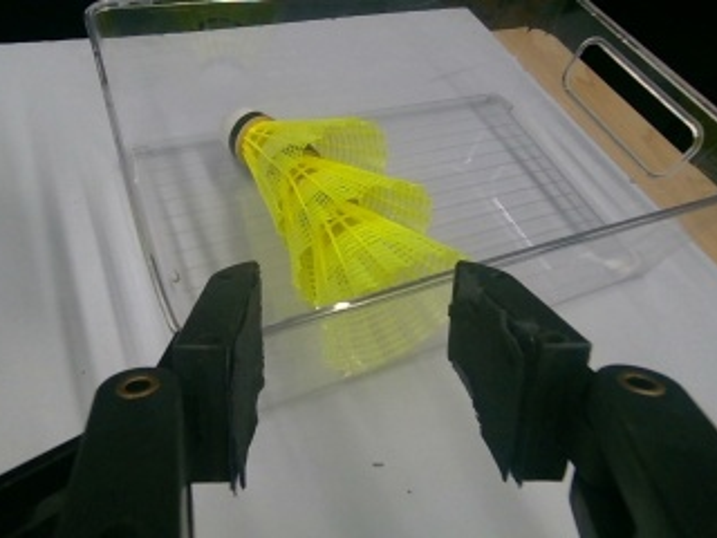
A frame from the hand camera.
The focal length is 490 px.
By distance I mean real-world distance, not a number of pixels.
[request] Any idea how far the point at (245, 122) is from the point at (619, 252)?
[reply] Just about 0.176m.
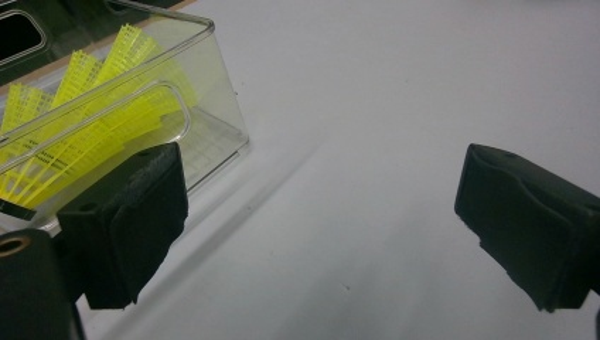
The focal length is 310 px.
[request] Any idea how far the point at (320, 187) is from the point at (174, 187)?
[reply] Just about 0.096m.
